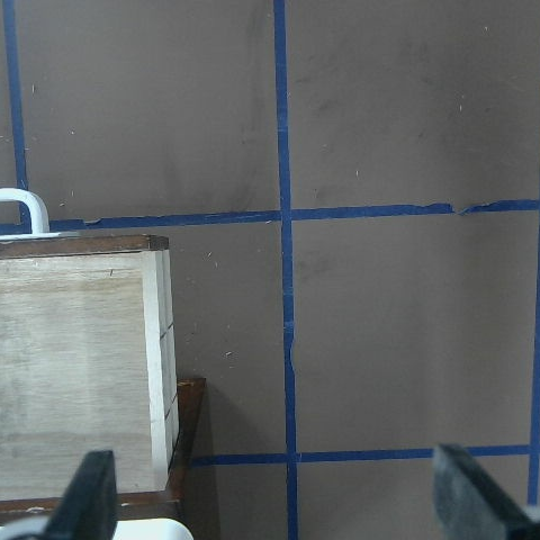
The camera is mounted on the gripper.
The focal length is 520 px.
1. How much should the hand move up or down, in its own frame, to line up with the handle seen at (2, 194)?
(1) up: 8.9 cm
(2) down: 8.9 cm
(1)
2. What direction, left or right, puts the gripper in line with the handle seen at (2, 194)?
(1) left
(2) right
(1)
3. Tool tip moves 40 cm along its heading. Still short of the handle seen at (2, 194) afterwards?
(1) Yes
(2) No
(2)
